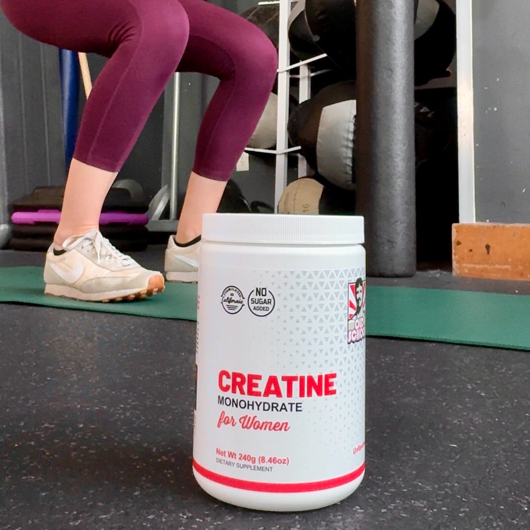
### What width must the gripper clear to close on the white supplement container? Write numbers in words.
eighty-one millimetres

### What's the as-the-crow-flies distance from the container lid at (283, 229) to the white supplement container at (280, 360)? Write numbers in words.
sixty-four millimetres

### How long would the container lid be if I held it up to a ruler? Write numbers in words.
seventy-nine millimetres

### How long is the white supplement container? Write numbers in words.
one hundred forty-four millimetres

